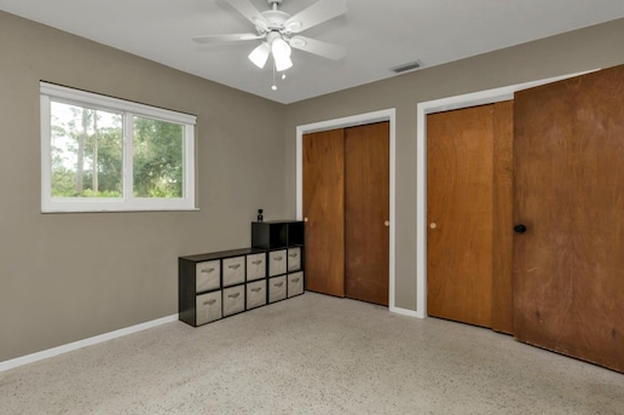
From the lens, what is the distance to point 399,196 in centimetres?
375

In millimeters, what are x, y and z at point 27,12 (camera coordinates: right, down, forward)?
(-1990, -1358, 2303)

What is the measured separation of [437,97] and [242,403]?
3.09m

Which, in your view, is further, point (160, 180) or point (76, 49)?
point (160, 180)

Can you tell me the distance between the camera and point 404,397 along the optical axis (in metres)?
2.13

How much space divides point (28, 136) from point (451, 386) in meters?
3.37

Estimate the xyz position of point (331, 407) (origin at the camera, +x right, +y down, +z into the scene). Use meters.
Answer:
(0.10, 1.13, 2.00)

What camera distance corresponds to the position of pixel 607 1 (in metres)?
2.47

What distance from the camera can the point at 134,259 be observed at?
303 centimetres

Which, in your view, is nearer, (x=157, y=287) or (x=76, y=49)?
(x=76, y=49)

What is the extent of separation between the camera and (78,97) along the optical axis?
8.73ft

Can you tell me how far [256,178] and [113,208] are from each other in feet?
5.68

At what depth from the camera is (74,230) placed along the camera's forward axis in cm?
265

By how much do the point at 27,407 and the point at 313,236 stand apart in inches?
127

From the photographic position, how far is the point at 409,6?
2421 mm

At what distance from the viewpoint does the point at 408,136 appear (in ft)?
12.1

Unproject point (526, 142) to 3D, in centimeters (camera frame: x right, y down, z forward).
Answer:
(169, -52, 293)

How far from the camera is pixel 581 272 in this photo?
2.66 meters

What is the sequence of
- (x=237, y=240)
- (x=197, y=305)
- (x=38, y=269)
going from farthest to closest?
1. (x=237, y=240)
2. (x=197, y=305)
3. (x=38, y=269)

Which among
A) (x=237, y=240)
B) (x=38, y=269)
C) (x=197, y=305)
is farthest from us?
(x=237, y=240)

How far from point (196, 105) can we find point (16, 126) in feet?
5.20

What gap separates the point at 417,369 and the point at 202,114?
3038 millimetres

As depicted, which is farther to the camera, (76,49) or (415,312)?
(415,312)
